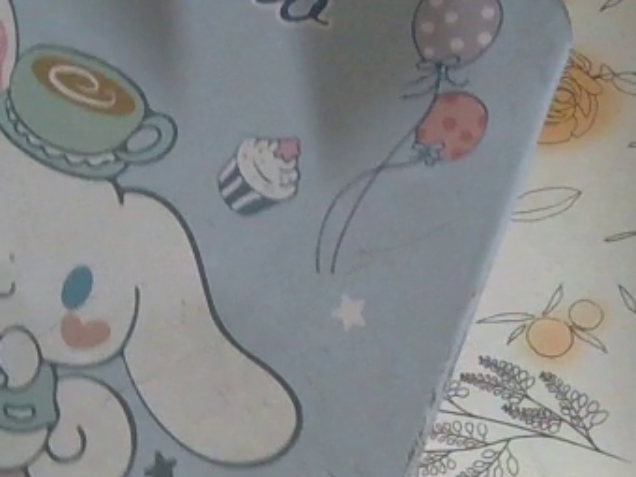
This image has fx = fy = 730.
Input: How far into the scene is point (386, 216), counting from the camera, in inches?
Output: 4.3
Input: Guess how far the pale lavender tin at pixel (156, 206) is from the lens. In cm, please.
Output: 11.8
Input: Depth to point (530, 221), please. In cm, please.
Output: 20.1
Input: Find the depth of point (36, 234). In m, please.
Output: 0.123
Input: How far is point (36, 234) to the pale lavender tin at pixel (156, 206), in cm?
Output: 2.3
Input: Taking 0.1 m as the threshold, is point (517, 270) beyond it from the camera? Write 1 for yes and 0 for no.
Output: 1
